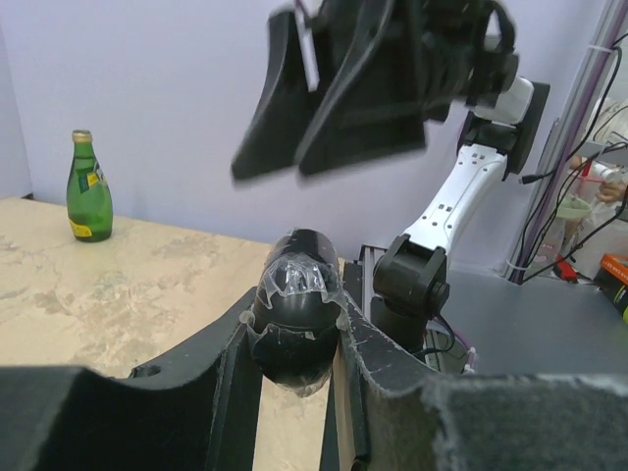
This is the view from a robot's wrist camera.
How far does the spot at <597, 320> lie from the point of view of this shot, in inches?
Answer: about 25.8 inches
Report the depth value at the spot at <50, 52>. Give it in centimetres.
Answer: about 70.6 centimetres
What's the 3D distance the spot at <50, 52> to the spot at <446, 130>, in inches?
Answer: about 29.4 inches
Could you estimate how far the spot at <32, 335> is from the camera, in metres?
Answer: about 0.451 metres
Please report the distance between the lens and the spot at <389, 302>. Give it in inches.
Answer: about 19.1 inches
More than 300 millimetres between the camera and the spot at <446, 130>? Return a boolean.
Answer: true
